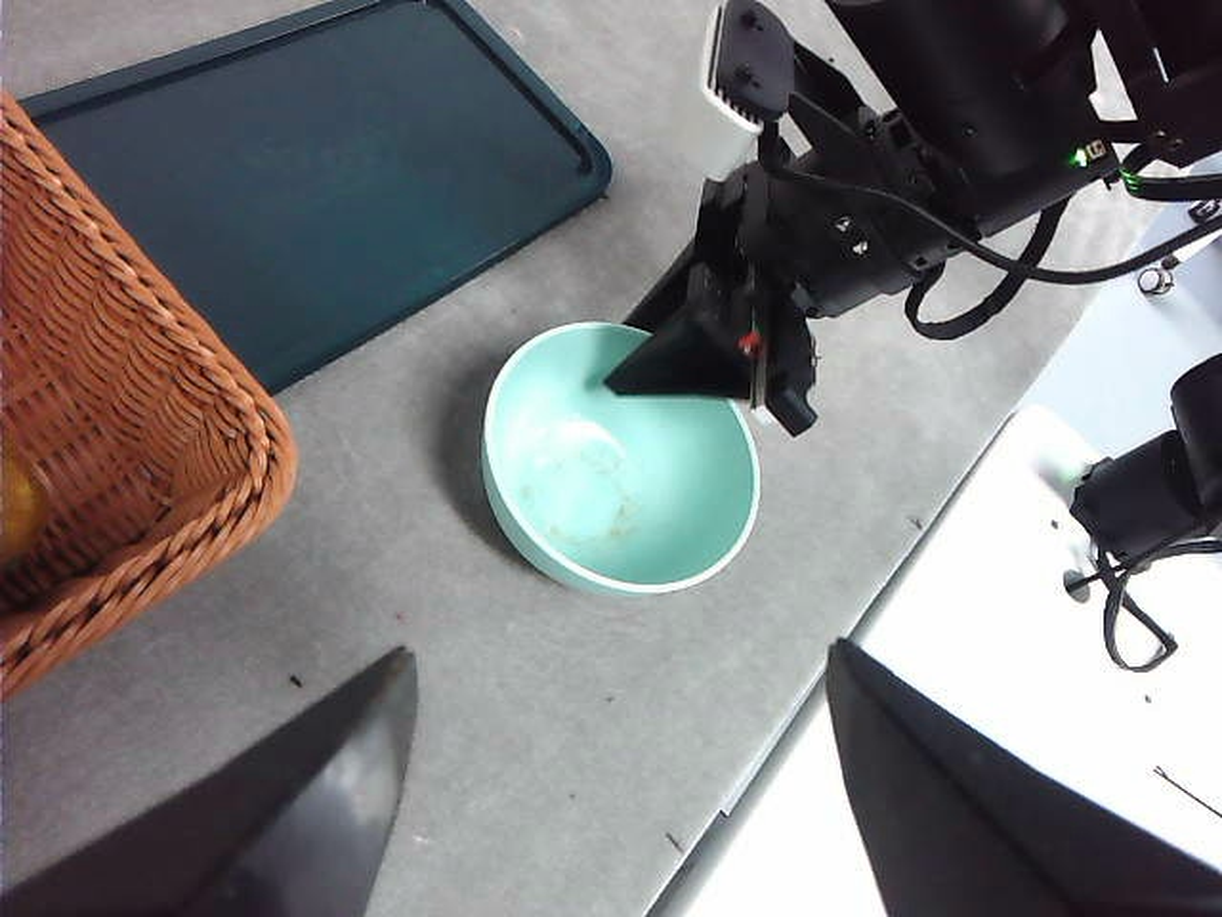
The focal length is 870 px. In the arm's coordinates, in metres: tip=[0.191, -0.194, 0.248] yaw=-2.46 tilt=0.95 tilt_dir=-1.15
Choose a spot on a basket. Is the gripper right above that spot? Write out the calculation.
Basket: pixel (113, 384)
Where the gripper would land: (413, 860)
Error right in the image ≈ -0.130 m
Error up in the image ≈ 0.145 m
Image right, in the arm's axes = (cos(yaw), sin(yaw)) = (cos(-2.46), sin(-2.46)) = (-0.777, -0.630)
Image up, in the arm's axes = (-sin(yaw), cos(yaw)) = (0.630, -0.777)
Move = error right × image right + error up × image up = -0.130 × (-0.777, -0.630) + 0.145 × (0.630, -0.777) = (0.192, -0.031) m
New position = tip + move = (0.191, -0.194) + (0.192, -0.031) = (0.383, -0.225) m
Length of the move = √(0.192² + (-0.031)²) = 0.194 m
Lined up (within 0.02 m)? 0.194 ≥ 0.02, so no
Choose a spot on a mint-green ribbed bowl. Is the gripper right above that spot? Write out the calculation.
Mint-green ribbed bowl: pixel (621, 490)
Where the gripper would land: (413, 860)
Error right in the image ≈ 0.074 m
Error up in the image ≈ 0.160 m
Image right, in the arm's axes = (cos(yaw), sin(yaw)) = (cos(-2.46), sin(-2.46)) = (-0.777, -0.630)
Image up, in the arm's axes = (-sin(yaw), cos(yaw)) = (0.630, -0.777)
Move = error right × image right + error up × image up = 0.074 × (-0.777, -0.630) + 0.160 × (0.630, -0.777) = (0.043, -0.171) m
New position = tip + move = (0.191, -0.194) + (0.043, -0.171) = (0.234, -0.365) m
Length of the move = √(0.043² + (-0.171)²) = 0.176 m
Lined up (within 0.02 m)? 0.176 ≥ 0.02, so no
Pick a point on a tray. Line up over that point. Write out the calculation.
Tray: pixel (306, 172)
Where the gripper would land: (413, 860)
Error right in the image ≈ -0.089 m
Error up in the image ≈ 0.289 m
Image right, in the arm's axes = (cos(yaw), sin(yaw)) = (cos(-2.46), sin(-2.46)) = (-0.777, -0.630)
Image up, in the arm's axes = (-sin(yaw), cos(yaw)) = (0.630, -0.777)
Move = error right × image right + error up × image up = -0.089 × (-0.777, -0.630) + 0.289 × (0.630, -0.777) = (0.251, -0.168) m
New position = tip + move = (0.191, -0.194) + (0.251, -0.168) = (0.442, -0.362) m
Length of the move = √(0.251² + (-0.168)²) = 0.302 m
Lined up before the move (within 0.02 m)? 0.302 ≥ 0.02, so no
